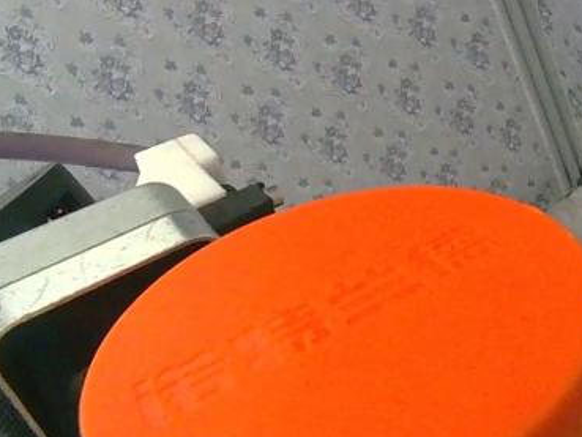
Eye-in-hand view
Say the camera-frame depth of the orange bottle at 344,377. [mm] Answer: 52 millimeters or so.
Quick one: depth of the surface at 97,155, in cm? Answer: The camera is 16.5 centimeters from the surface at 97,155.
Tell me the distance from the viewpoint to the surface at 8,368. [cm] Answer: About 10.1 centimeters from the camera.
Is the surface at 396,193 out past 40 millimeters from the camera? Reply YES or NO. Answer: YES.
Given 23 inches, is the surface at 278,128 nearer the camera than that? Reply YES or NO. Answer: NO.
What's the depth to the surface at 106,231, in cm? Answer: 11.2 centimeters from the camera.
